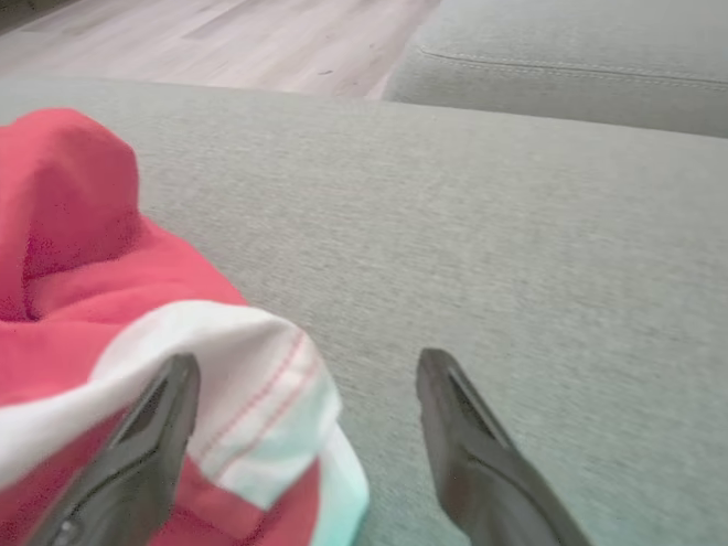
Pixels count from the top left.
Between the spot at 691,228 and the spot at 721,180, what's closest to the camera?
spot at 691,228
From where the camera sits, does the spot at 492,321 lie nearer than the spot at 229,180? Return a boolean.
True
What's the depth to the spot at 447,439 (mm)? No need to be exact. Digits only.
86
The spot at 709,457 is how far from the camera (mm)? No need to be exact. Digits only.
139
